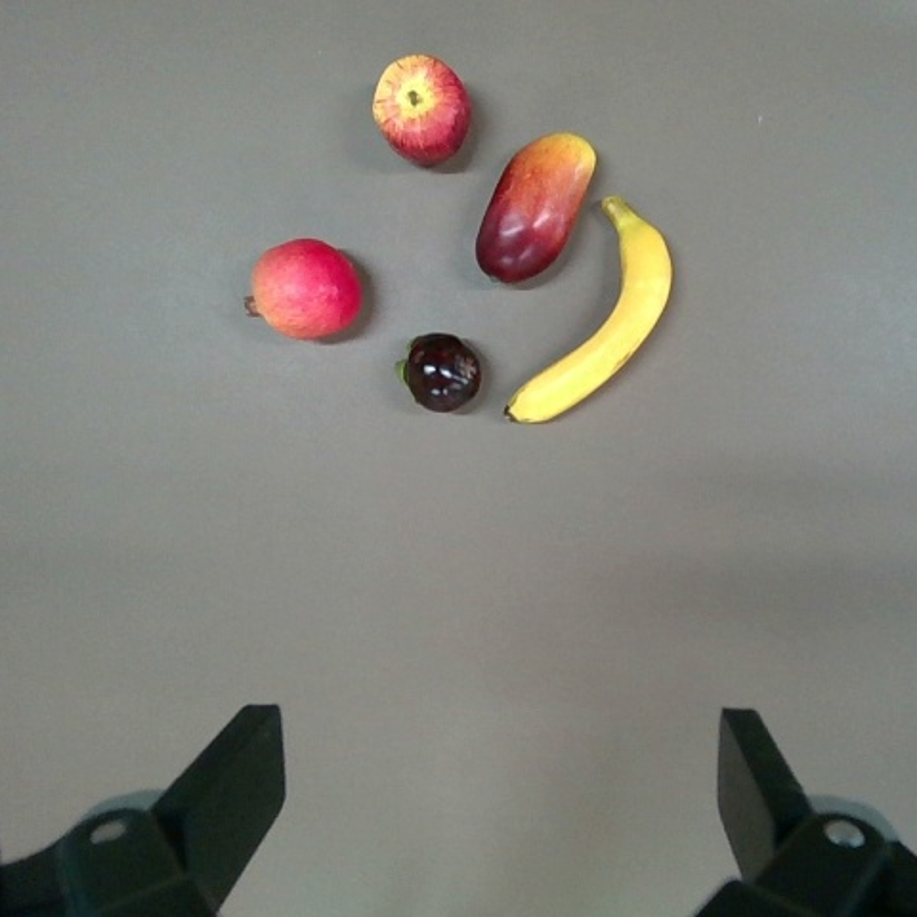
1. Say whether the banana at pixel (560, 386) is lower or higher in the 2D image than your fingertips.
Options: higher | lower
higher
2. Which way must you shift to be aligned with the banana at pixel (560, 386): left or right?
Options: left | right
right
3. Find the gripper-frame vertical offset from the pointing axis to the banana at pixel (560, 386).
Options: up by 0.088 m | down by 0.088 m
up by 0.088 m
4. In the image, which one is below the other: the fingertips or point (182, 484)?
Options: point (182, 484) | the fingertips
the fingertips
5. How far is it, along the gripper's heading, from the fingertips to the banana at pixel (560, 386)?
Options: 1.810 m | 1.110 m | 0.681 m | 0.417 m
0.417 m
